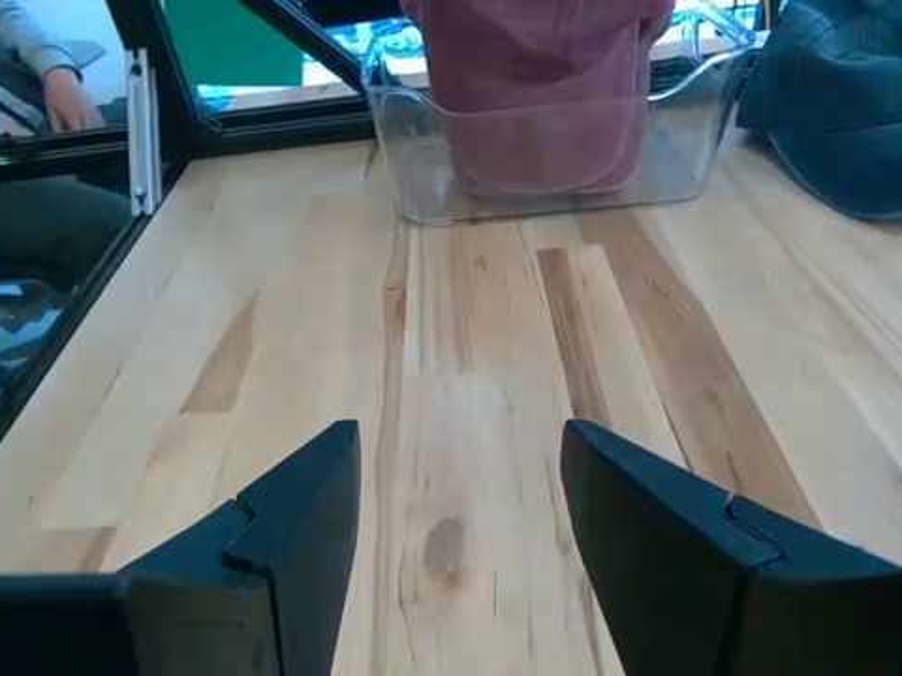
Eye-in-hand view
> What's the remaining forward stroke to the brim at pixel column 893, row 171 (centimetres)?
31.0 cm in the pointing direction.
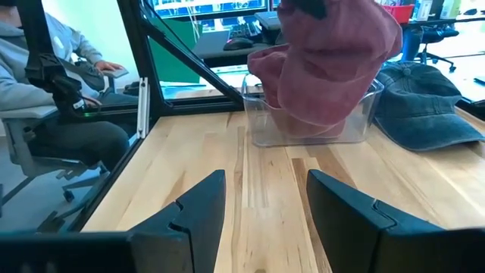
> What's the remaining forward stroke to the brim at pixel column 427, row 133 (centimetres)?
31.3 cm in the pointing direction.
